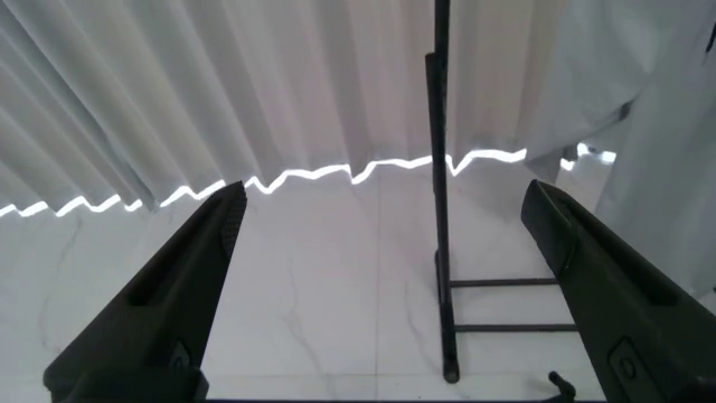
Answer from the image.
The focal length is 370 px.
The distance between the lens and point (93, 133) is 123.0 centimetres.
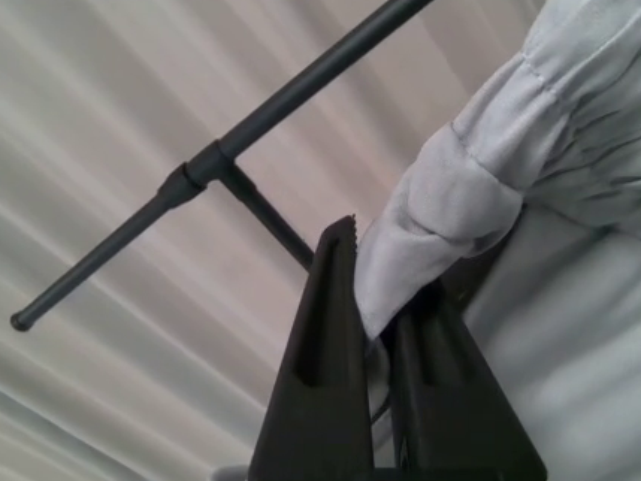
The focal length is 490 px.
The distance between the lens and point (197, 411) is 140.8 centimetres.
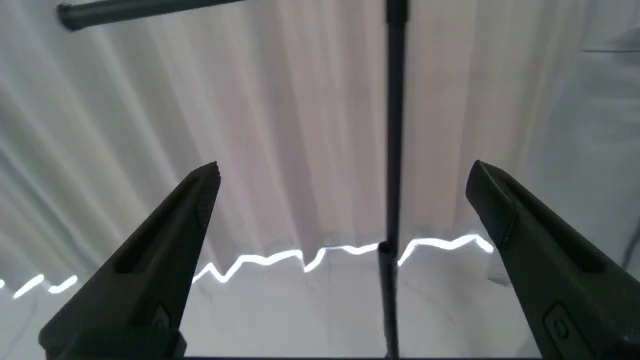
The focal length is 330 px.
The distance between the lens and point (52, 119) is 97.4 centimetres.
